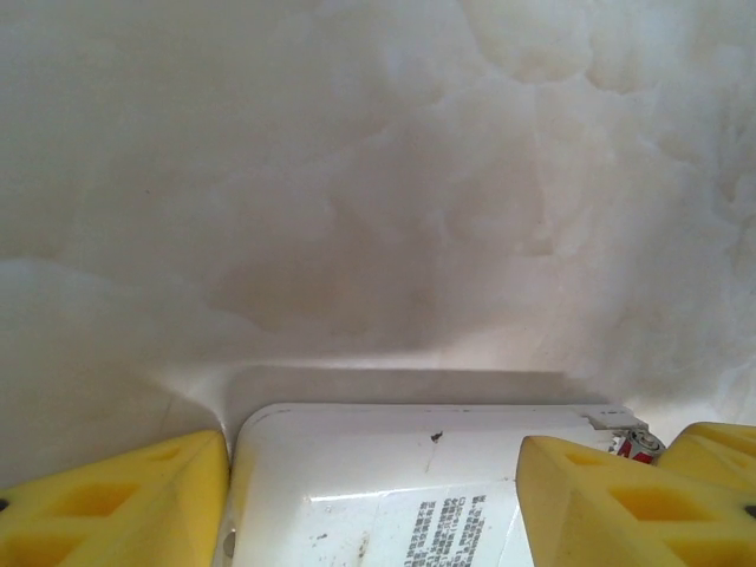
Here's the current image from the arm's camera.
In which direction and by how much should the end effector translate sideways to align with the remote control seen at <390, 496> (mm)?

3 millimeters to the right

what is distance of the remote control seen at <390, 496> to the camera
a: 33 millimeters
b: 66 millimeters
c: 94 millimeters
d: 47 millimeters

c

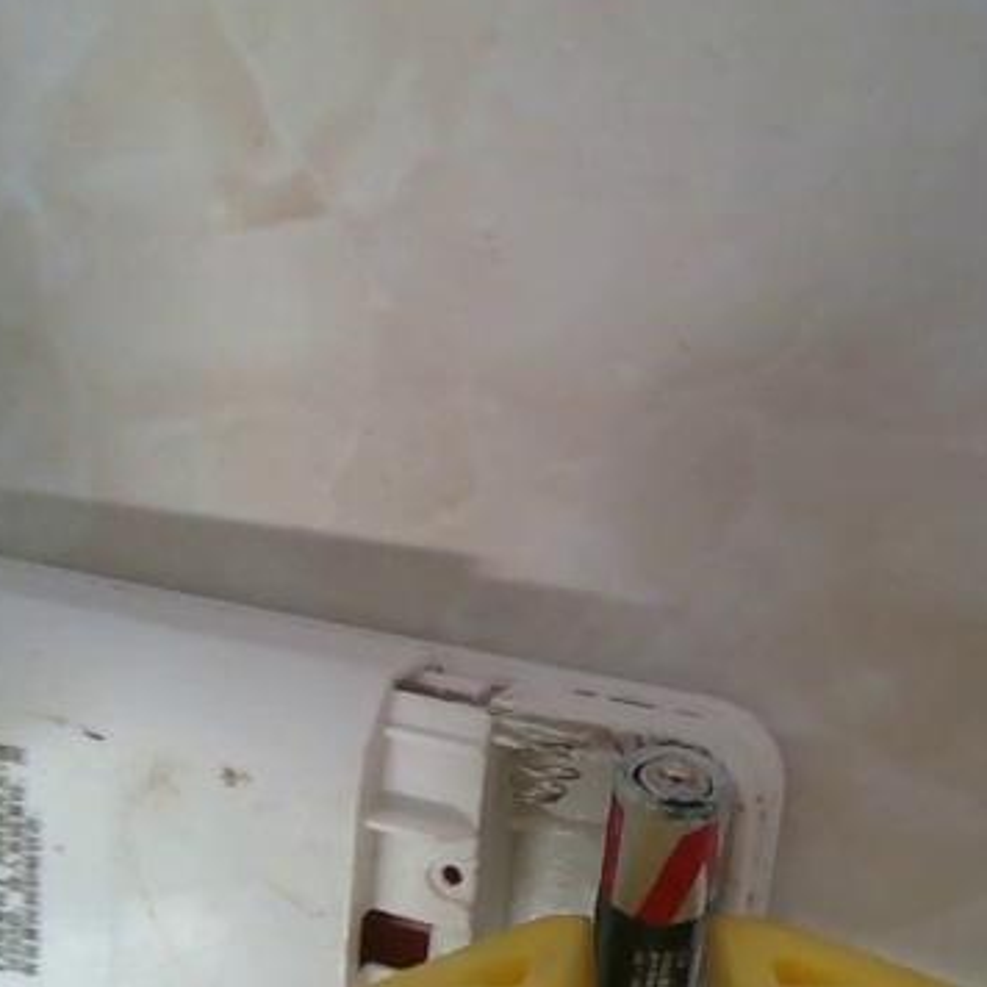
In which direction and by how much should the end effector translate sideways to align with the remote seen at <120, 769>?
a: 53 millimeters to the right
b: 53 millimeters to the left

b

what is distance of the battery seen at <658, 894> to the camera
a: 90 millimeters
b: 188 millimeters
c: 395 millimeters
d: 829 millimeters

a

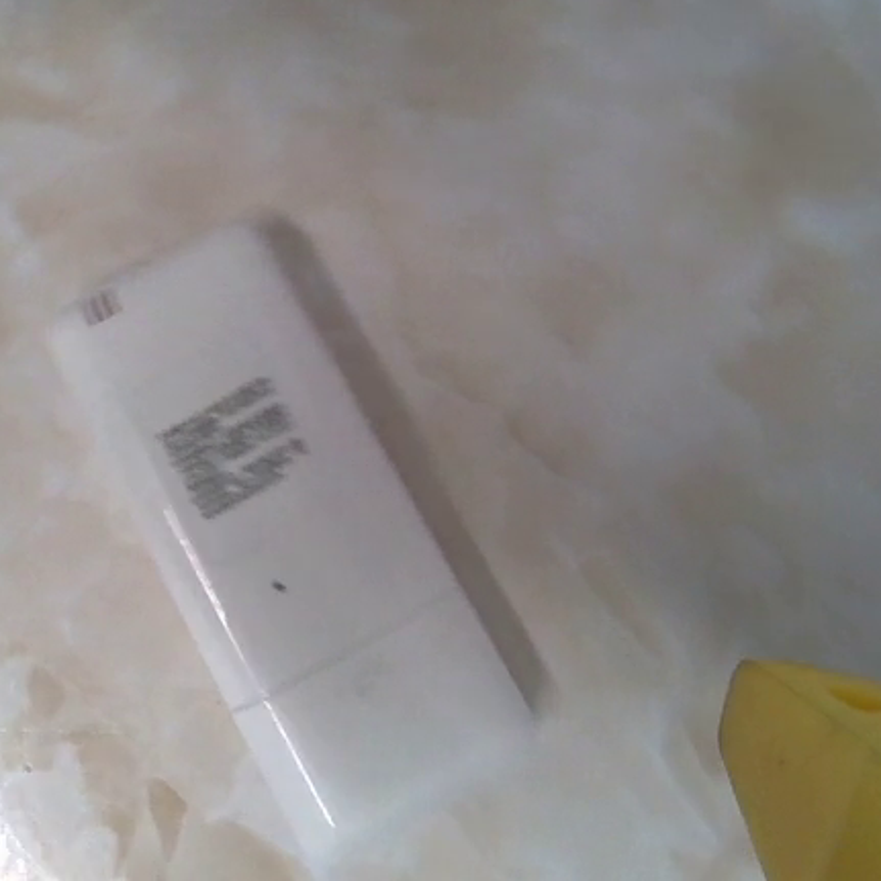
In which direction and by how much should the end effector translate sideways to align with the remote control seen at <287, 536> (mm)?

8 millimeters to the left

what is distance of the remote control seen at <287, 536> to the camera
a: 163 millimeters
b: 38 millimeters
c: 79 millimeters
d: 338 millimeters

a

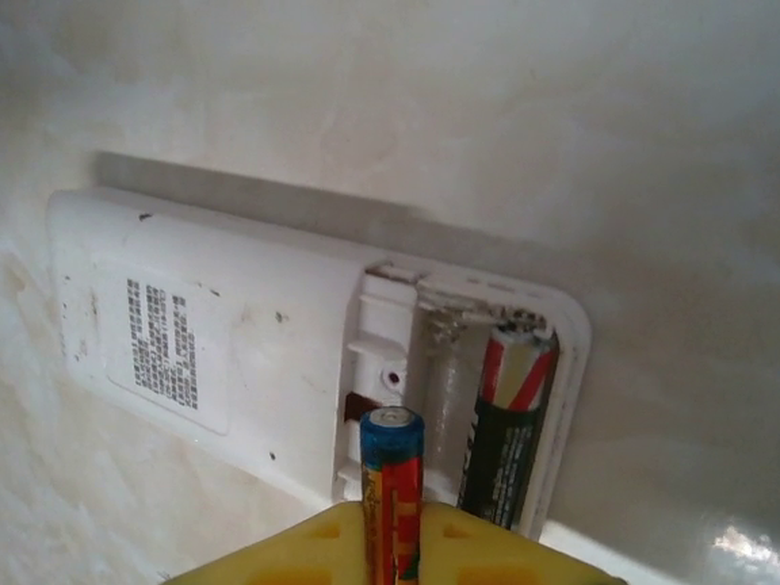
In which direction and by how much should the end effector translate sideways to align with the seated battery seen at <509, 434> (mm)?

18 millimeters to the right

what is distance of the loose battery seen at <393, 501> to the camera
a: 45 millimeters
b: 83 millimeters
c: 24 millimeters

b

